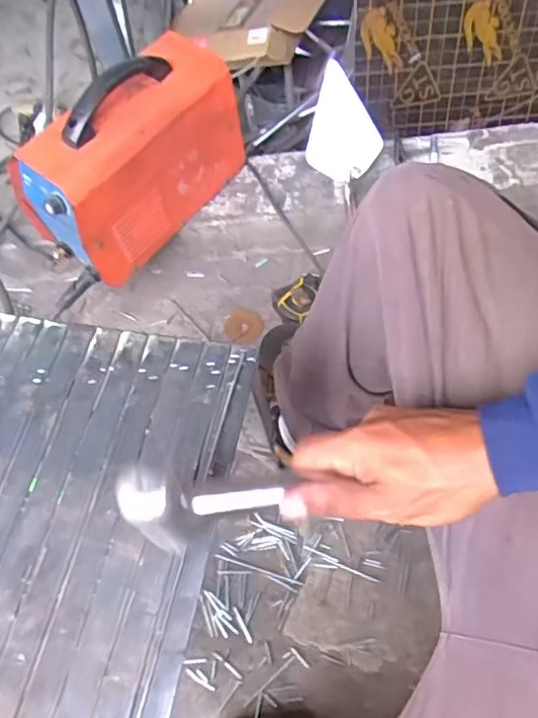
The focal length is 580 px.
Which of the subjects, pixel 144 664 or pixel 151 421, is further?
pixel 151 421

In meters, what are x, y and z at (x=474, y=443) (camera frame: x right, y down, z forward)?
(0.116, 0.047, 0.321)

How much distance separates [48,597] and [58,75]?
1.668m

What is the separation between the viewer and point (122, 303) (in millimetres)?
1002

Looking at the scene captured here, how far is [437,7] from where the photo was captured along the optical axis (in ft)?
3.030

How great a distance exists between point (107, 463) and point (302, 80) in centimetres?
147.0

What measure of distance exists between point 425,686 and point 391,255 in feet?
0.978

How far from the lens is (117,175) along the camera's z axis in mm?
786

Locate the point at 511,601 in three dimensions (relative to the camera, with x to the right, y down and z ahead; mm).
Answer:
(148, 148, 350)

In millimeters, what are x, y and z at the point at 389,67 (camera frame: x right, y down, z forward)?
(208, -502, 985)

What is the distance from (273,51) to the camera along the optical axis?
4.147 feet

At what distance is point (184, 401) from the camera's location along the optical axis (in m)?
0.487

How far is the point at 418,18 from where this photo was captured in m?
0.936

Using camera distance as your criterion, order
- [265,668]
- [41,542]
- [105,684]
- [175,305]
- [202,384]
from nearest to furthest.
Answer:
1. [105,684]
2. [41,542]
3. [202,384]
4. [265,668]
5. [175,305]

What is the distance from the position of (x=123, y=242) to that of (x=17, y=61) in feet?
4.107

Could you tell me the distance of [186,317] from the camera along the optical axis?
99.8cm

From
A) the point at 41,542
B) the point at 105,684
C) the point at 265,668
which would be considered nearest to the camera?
the point at 105,684

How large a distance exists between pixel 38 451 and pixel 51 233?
52.8 cm

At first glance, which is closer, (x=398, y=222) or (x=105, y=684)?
(x=105, y=684)

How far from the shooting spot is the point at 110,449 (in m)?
0.473

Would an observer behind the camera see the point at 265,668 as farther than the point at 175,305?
No

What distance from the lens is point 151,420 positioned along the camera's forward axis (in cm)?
48.1

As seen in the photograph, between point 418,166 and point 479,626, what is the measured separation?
33.8 centimetres
